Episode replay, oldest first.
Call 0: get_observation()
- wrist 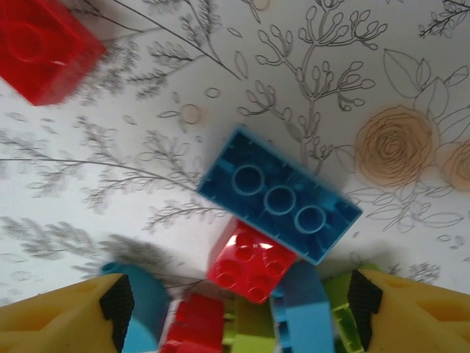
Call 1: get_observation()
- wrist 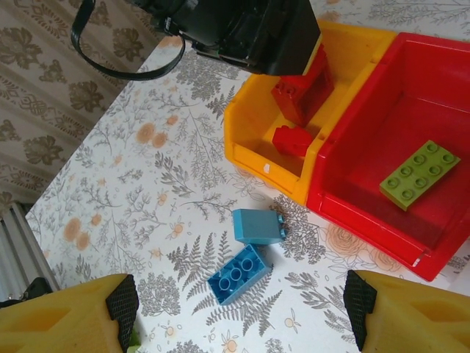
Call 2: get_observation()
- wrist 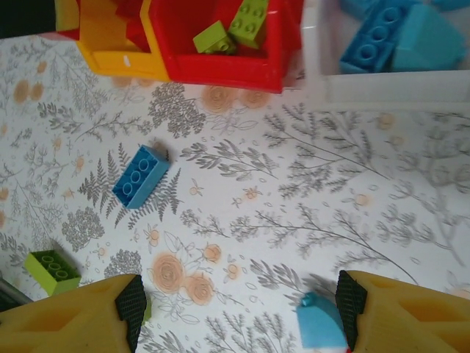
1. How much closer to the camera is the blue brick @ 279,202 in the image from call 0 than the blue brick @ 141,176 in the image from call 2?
18.1 centimeters
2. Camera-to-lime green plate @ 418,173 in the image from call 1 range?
around 26.2 centimeters
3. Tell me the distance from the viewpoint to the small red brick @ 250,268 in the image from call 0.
around 13.2 centimeters
